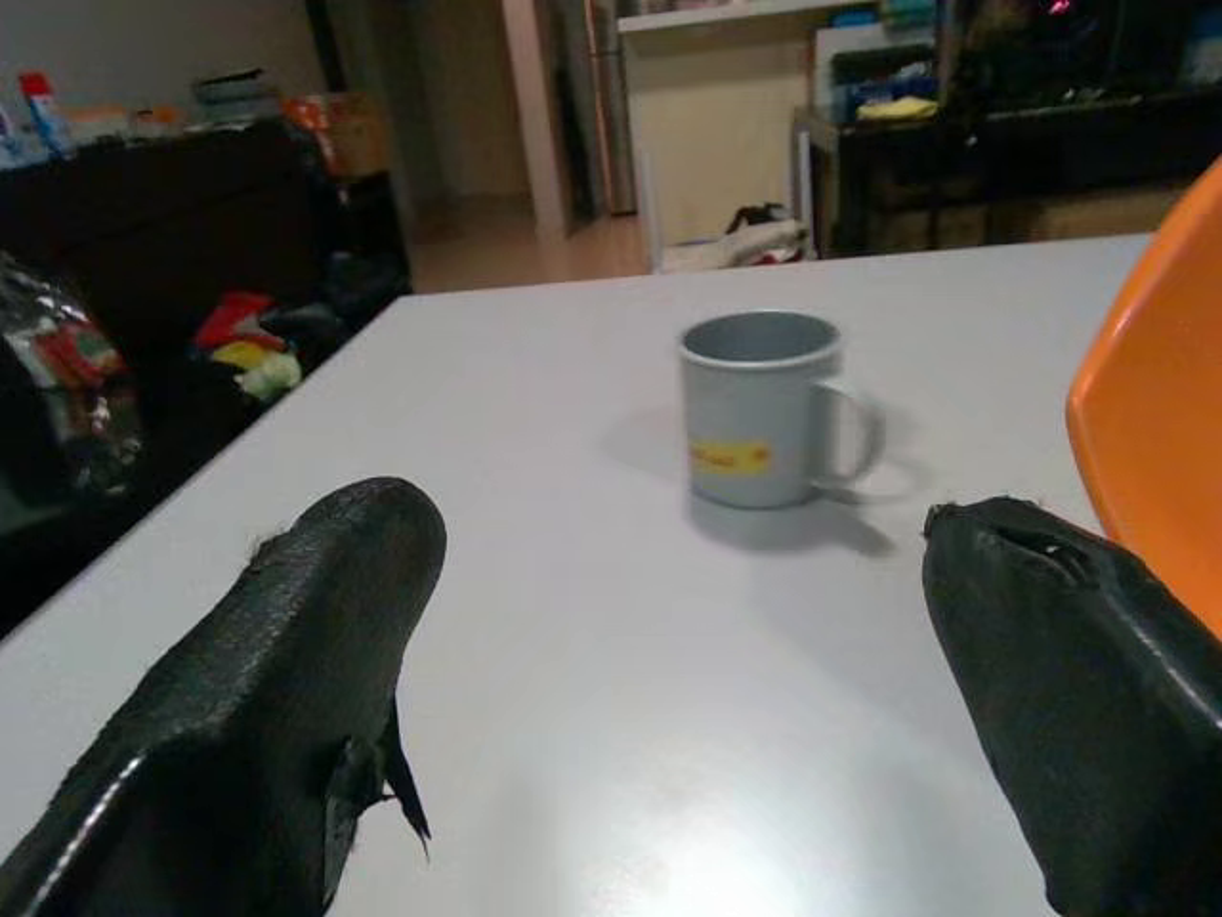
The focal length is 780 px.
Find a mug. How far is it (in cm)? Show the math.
Location: (764, 409)
Opposite edges: (687, 415), (866, 401)
Span in pixels = √((866 - 687)² + (415 - 401)²) = 180 px
Actual span ≈ 8.1 cm
Distance from the camera = focal length · actual span / span in pixels = 780 · 8.1 / 180 = 35.1 cm
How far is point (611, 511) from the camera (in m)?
0.40
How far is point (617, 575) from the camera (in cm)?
35.0
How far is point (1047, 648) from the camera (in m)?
0.07
